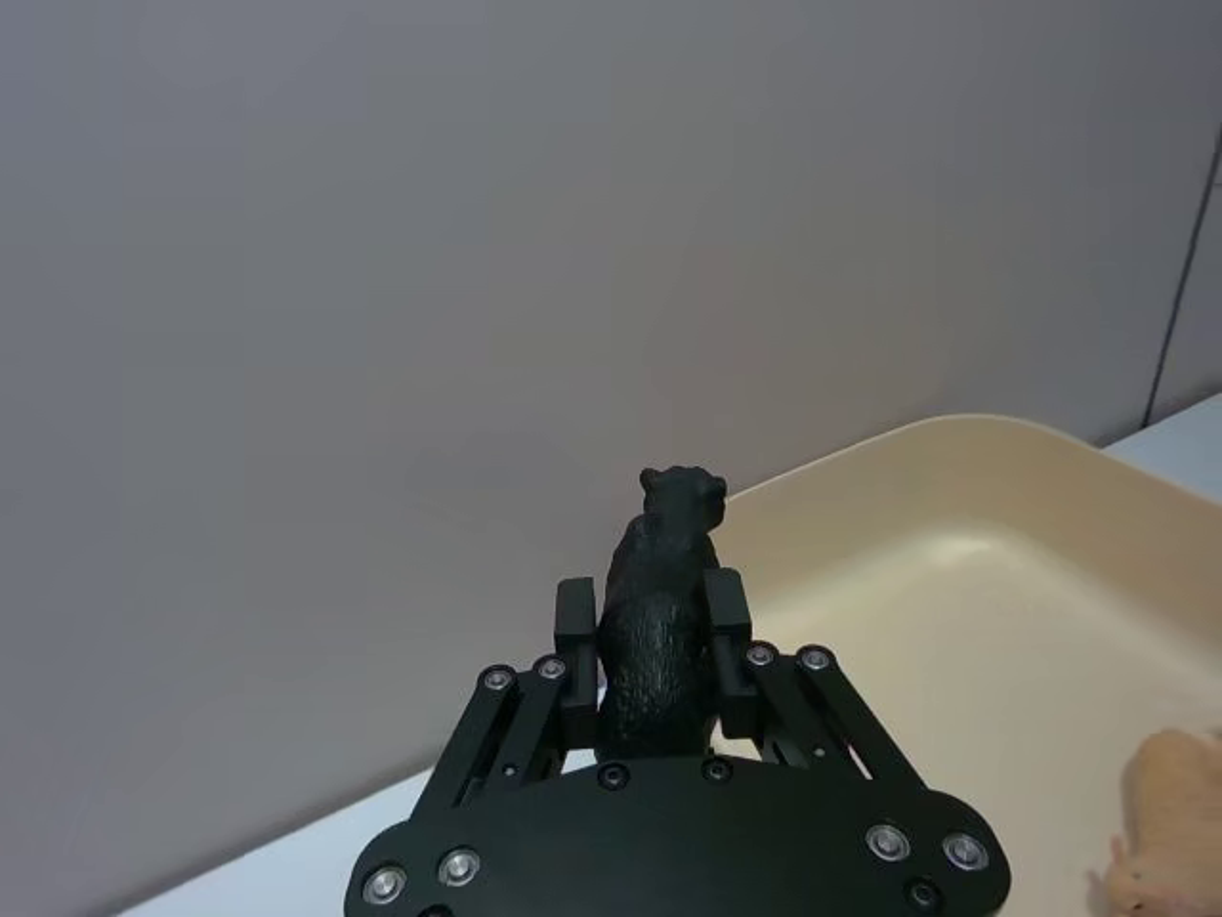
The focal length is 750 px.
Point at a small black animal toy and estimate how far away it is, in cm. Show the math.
Position in the image: (661, 606)
Edges: (605, 611), (708, 615)
Size in the image = √((708 - 605)² + (615 - 611)²) = 103 px
Real size ≈ 2.2 cm
Distance = focal length · real size / size in the image = 750 · 2.2 / 103 = 16.0 cm
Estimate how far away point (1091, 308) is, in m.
0.42
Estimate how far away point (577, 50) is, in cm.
23.1
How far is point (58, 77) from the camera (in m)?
0.18
